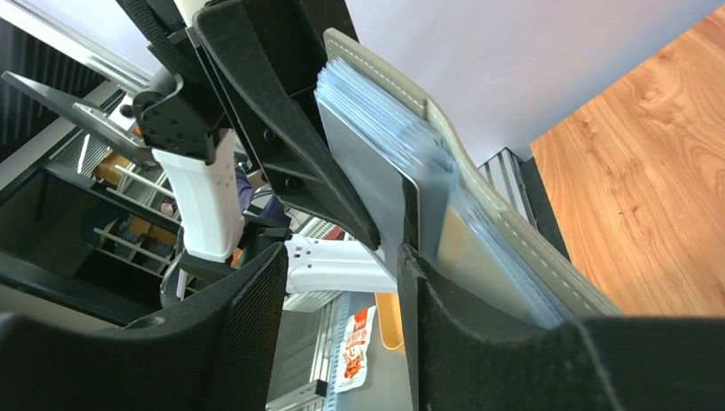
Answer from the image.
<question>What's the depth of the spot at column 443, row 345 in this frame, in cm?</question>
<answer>about 7.1 centimetres</answer>
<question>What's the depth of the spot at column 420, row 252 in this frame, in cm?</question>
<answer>about 13.4 centimetres</answer>
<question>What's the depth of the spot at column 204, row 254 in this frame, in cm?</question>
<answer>about 44.0 centimetres</answer>
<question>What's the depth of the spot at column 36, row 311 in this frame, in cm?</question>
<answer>about 343.9 centimetres</answer>
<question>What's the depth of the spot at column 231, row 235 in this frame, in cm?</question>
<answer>about 42.6 centimetres</answer>
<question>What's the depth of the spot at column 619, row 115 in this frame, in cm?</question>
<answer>about 51.4 centimetres</answer>
